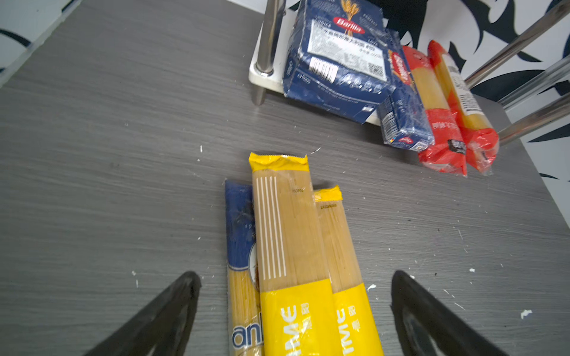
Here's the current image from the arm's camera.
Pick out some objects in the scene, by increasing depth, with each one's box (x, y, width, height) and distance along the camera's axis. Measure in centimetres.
1. yellow spaghetti package: [225, 180, 39, 176], 19.8 cm
2. yellow spaghetti package: [249, 153, 94, 203], 20.6 cm
3. yellow spaghetti package: [315, 186, 69, 170], 22.9 cm
4. blue spaghetti package: [283, 0, 112, 123], 25.3 cm
5. blue spaghetti package: [377, 30, 58, 122], 29.4 cm
6. red pasta bag: [403, 46, 64, 130], 30.0 cm
7. yellow spaghetti package: [428, 40, 71, 134], 32.4 cm

